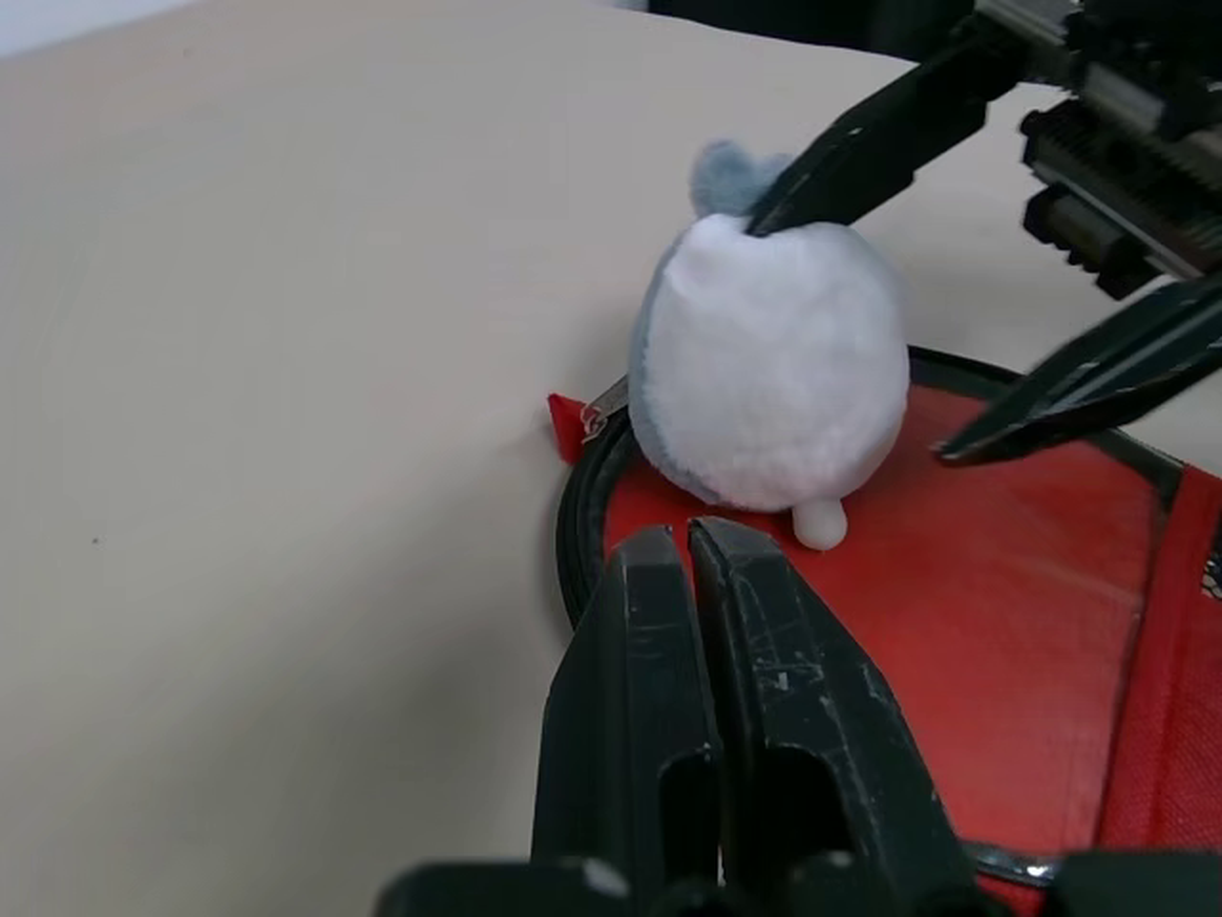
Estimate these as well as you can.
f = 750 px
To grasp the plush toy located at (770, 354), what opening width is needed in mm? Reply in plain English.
About 70 millimeters, judging by the image.
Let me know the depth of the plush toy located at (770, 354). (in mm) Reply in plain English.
178 millimeters from the camera.
